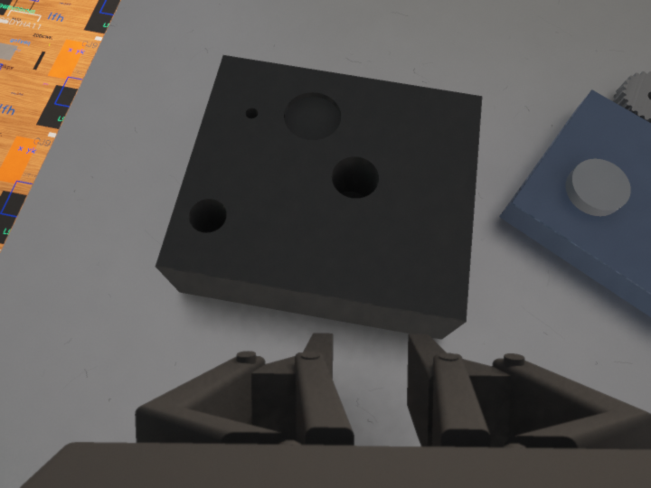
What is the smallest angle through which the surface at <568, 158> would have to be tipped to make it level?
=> 0 degrees.
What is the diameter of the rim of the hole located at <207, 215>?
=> 2 cm.
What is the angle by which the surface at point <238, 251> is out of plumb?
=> 90 degrees.
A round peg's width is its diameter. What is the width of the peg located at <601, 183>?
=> 3 cm.
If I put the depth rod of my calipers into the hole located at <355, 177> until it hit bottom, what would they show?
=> 4 cm.
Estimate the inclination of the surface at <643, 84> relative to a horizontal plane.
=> 0 degrees.
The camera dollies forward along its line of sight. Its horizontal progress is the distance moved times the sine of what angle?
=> 21 degrees.
